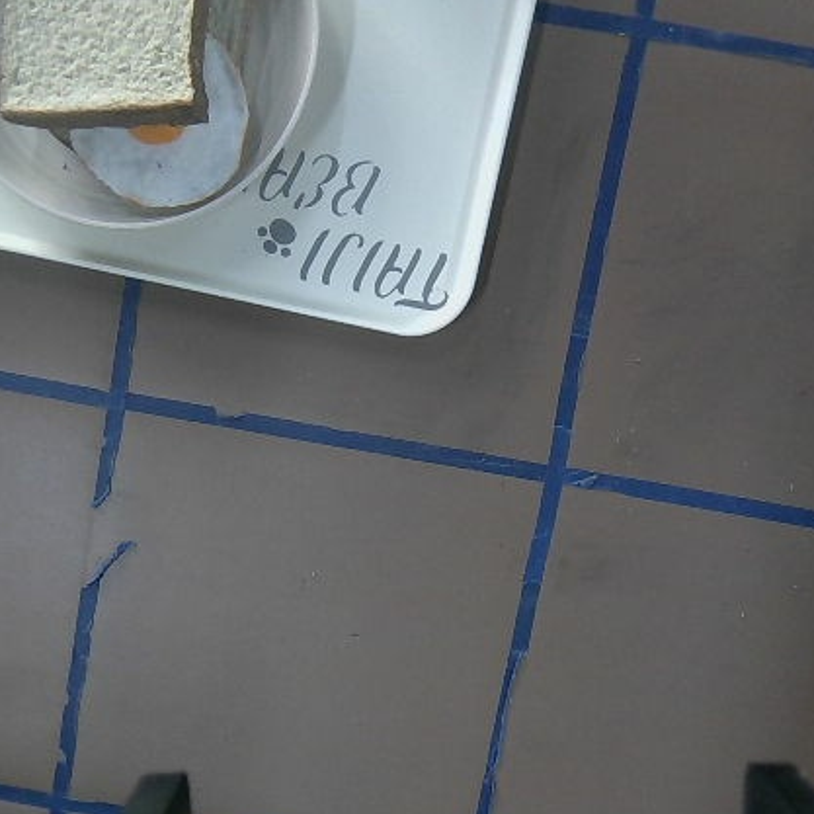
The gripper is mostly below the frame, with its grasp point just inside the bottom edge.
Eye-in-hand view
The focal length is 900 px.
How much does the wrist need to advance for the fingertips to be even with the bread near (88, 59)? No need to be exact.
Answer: ~11 inches
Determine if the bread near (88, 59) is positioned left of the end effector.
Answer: yes
